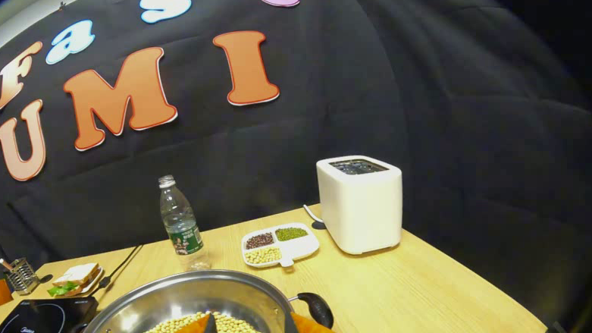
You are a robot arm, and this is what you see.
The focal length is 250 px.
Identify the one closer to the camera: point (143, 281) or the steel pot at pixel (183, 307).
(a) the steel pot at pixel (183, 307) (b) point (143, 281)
a
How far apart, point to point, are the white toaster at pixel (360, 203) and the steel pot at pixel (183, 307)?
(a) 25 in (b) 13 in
b
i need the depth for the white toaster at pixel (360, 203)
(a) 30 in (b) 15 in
b
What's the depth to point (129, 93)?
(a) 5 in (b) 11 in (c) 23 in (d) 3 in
c
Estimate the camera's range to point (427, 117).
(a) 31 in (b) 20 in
a
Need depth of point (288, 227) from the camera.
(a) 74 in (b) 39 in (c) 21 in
c
